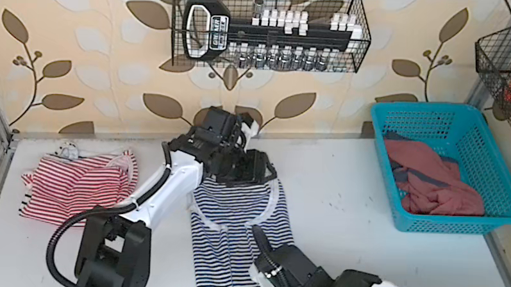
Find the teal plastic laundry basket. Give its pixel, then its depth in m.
(448, 172), 1.133 m
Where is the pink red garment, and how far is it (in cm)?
(421, 195), 105.8 cm
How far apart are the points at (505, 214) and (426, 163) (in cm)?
20.9
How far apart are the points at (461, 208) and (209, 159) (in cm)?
59.8
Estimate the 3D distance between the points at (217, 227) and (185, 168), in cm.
32.4
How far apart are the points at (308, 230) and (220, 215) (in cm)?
19.9
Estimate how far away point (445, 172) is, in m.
1.129
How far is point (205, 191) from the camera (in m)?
1.102
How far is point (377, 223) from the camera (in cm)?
106.4
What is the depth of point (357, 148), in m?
1.208
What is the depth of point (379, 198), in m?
1.108
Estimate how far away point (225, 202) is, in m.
1.098
